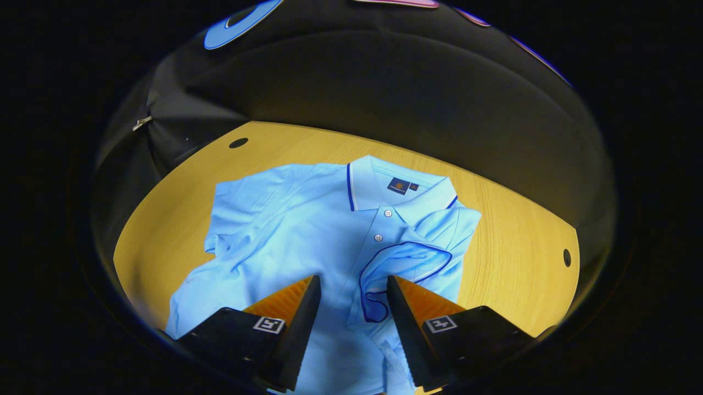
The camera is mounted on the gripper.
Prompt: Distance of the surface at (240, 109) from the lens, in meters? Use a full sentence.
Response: The camera depth at the surface at (240, 109) is 0.380 m.

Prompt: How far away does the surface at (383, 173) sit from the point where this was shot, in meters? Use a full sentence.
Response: Seen from the camera, the surface at (383, 173) lies at a depth of 0.278 m.

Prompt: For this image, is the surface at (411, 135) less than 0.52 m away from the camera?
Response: Yes

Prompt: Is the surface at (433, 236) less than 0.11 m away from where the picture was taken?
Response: No

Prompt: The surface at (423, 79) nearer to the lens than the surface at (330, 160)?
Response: Yes

